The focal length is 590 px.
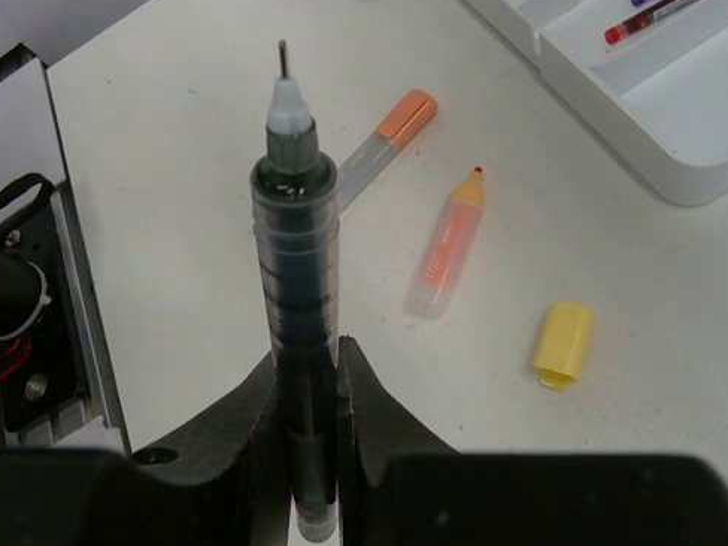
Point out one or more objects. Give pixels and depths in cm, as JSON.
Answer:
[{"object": "tray", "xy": [716, 91], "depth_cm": 35.5}, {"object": "open highlighter", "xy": [445, 245], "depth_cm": 35.7}, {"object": "uncapped black pen", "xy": [296, 248], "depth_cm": 6.9}, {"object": "yellow eraser", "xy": [563, 342], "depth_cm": 31.1}, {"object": "orange marker", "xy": [381, 136], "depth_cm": 40.6}]

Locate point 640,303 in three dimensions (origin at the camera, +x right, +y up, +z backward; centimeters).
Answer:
(15.0, -1.7, -32.1)

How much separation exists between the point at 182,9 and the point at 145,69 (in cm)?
7.3

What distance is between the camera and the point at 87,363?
41.8 centimetres

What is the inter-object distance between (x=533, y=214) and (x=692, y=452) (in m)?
0.156

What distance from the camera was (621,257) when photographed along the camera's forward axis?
0.335m

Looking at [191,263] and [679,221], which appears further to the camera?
[191,263]

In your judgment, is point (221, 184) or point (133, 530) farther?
point (221, 184)

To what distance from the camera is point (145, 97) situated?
52.6cm

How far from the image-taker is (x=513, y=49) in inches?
16.37

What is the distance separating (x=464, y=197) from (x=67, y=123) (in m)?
0.403

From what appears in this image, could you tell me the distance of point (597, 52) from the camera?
390mm

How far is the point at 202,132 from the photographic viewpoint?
484 mm

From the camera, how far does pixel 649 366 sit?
0.307 m

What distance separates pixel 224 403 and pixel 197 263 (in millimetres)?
348

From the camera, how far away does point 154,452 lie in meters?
0.075

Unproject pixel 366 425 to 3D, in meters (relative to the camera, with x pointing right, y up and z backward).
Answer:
(0.000, -0.023, -0.088)

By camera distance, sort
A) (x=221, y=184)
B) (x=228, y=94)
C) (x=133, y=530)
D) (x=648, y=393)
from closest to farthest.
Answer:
(x=133, y=530)
(x=648, y=393)
(x=221, y=184)
(x=228, y=94)
